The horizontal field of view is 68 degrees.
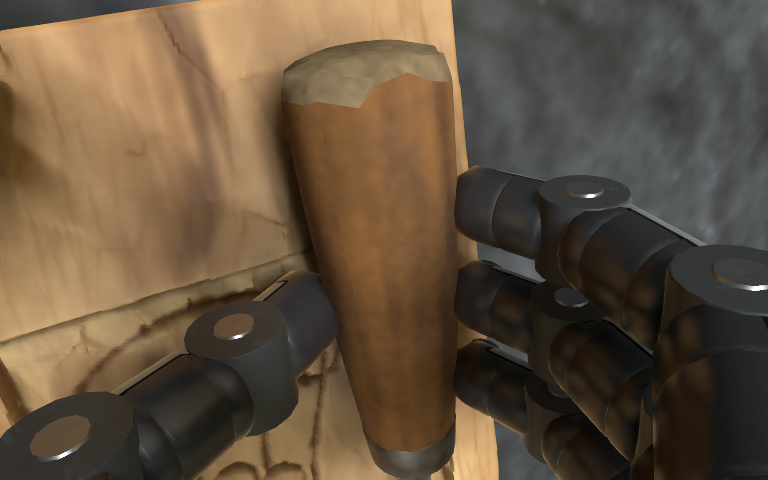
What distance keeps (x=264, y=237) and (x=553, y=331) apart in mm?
69

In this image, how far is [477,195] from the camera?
113 millimetres

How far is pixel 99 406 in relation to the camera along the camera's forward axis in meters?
0.09

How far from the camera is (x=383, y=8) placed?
13.1 cm

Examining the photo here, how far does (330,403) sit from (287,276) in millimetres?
49

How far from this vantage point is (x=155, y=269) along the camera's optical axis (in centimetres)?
12.9

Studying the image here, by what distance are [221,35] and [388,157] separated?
0.160 feet

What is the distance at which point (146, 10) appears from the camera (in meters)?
0.11

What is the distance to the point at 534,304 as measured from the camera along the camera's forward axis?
0.369ft

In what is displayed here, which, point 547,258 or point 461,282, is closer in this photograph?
point 547,258

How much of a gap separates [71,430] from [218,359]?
0.03 metres

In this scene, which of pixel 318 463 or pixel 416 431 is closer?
pixel 416 431

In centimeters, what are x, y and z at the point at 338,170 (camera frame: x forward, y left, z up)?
(10.2, 0.8, 1.2)

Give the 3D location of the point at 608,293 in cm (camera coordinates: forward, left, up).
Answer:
(8.7, -3.4, -0.8)

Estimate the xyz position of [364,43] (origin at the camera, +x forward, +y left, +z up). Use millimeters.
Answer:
(113, 4, 39)

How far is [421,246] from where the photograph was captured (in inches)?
4.39

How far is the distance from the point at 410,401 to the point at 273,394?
35 millimetres

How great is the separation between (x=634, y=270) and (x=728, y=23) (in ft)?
0.57

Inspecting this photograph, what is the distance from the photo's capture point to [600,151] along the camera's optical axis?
0.668 ft

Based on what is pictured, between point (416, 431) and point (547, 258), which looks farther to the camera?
point (416, 431)

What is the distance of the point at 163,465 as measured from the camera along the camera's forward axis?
0.09 metres

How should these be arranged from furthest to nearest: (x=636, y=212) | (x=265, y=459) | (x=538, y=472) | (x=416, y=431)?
(x=538, y=472), (x=265, y=459), (x=416, y=431), (x=636, y=212)

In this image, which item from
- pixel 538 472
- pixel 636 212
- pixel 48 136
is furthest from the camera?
pixel 538 472
